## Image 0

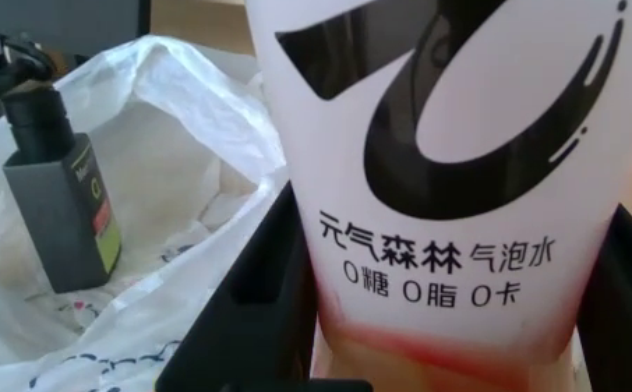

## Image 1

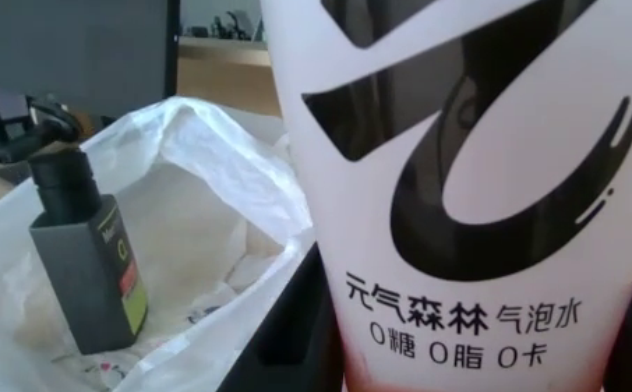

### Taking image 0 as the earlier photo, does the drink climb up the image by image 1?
no

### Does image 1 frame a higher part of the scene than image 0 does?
yes

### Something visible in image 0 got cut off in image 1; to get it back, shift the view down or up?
down

